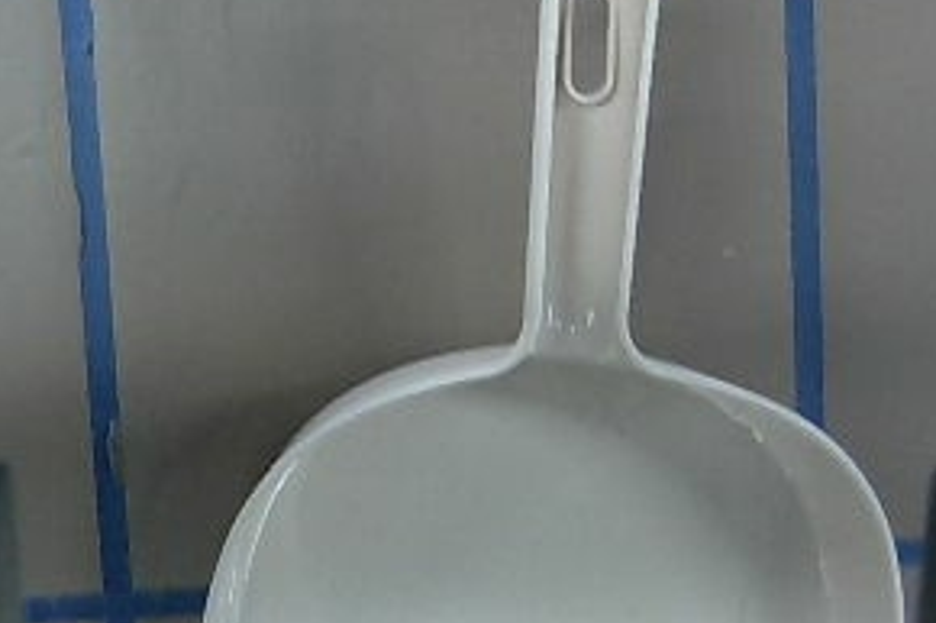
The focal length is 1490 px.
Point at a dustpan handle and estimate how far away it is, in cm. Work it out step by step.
Location: (598, 27)
Opposite edges: (534, 142), (640, 150)
Span in the image = √((640 − 534)² + (150 − 142)²) = 106 px
True span ≈ 3.4 cm
Depth = focal length × true span ÷ span in the image = 1490 × 3.4 ÷ 106 = 47.8 cm
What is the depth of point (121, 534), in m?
0.493
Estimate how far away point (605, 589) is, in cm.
44.3
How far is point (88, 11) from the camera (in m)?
0.480
